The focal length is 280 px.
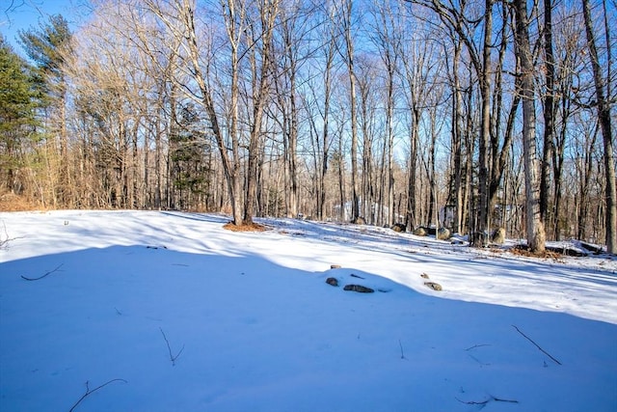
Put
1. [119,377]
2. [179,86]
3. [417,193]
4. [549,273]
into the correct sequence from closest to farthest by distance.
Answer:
[119,377]
[549,273]
[179,86]
[417,193]

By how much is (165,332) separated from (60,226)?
6.29 m

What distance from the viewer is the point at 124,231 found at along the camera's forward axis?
21.6 ft

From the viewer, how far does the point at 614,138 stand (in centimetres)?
1548

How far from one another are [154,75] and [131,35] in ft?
8.06

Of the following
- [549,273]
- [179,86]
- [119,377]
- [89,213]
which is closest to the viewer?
[119,377]

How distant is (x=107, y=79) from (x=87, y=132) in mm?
9859

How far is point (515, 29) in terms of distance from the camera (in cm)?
745

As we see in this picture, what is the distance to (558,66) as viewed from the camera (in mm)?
5648

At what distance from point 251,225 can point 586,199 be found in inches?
808

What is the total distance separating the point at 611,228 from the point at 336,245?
289 inches

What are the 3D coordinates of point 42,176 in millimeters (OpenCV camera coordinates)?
(-13284, -1495, 14180)

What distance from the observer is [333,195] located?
161 feet

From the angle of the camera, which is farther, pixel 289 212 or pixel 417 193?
pixel 417 193

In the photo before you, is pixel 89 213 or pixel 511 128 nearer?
pixel 89 213

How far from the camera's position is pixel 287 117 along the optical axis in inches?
689

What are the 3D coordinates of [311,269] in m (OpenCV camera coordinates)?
(0.05, 0.97, 4.34)

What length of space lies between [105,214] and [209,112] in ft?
16.8

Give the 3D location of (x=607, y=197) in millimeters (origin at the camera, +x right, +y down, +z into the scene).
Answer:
(8179, -237, 7746)

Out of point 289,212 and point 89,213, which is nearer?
point 89,213

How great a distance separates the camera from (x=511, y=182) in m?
21.5

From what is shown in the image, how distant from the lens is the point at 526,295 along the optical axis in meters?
3.44

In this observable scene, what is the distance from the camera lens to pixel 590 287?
389cm
